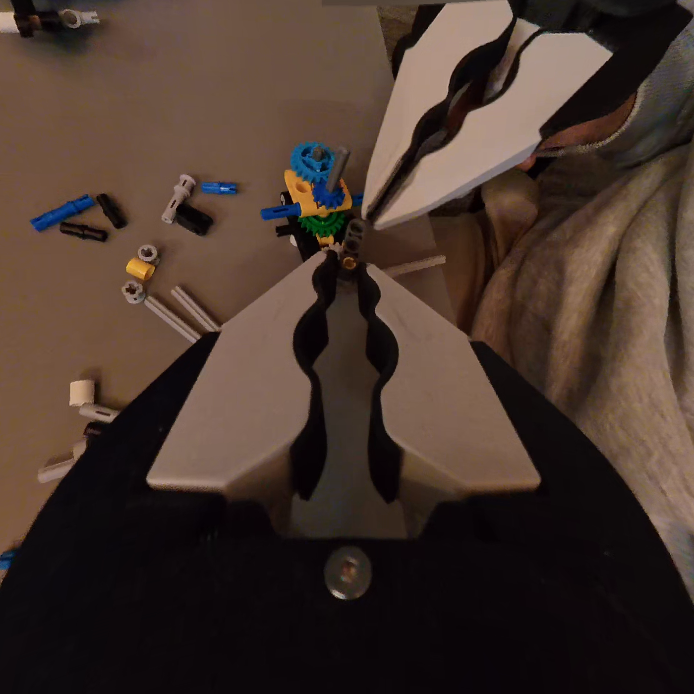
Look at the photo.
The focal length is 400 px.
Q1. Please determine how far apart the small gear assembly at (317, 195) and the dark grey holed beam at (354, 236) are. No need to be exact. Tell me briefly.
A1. Close to 29 millimeters.

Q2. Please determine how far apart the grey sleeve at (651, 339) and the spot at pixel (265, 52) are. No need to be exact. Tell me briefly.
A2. Close to 246 millimeters.

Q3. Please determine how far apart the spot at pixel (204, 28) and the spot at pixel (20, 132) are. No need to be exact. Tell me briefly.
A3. Close to 115 millimeters.

